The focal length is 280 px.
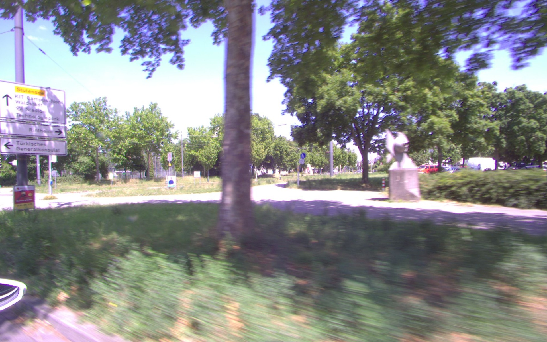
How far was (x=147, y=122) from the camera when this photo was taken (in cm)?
4790

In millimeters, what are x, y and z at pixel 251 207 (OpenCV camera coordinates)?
(-398, 530, 5007)

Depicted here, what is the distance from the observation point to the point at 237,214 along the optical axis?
4.76 m

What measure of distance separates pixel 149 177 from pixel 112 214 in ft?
148

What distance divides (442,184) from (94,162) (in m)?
55.9

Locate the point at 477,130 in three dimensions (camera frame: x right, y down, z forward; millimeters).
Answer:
(19317, -4144, 26460)

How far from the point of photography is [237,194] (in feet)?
15.6

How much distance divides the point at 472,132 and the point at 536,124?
5167 millimetres

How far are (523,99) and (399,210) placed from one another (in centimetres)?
2521

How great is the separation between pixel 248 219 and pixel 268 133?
60.8 metres

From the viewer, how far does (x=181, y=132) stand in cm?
5133

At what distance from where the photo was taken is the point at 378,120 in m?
22.4

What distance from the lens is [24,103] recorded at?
10583 millimetres

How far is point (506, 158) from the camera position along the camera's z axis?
37316 millimetres

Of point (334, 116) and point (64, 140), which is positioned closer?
point (64, 140)

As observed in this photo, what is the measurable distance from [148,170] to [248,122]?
205 feet

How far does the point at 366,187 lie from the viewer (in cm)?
2274

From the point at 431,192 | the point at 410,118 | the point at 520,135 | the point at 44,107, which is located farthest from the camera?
the point at 520,135

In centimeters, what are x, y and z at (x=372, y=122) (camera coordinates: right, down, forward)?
(986, -514, 2790)

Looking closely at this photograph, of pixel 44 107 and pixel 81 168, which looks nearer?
pixel 44 107

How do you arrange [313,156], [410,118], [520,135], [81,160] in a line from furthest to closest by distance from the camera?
[313,156] > [81,160] > [520,135] > [410,118]

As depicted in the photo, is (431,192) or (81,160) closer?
(431,192)

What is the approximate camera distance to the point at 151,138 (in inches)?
1913
